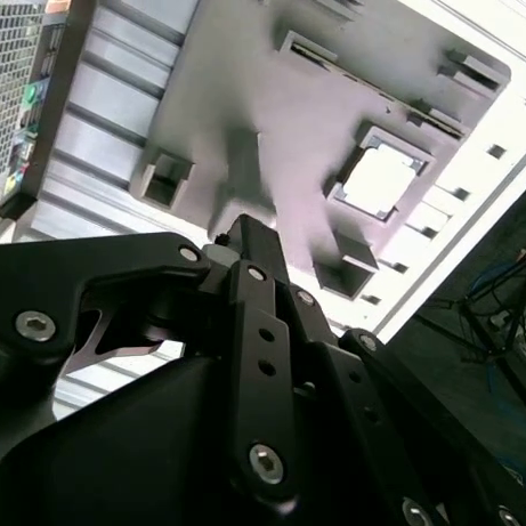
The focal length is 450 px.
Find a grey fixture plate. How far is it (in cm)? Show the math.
Position in the image: (235, 85)
Edge pixels: (178, 62), (439, 173)
Size in the image = √((439 − 178)² + (173 − 62)²) = 284 px
Physical size ≈ 21.4 cm
Depth = focal length × physical size ÷ size in the image = 450 × 21.4 ÷ 284 = 33.9 cm
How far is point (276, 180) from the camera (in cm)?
35.9
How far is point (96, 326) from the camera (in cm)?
10.1
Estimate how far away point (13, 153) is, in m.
0.308
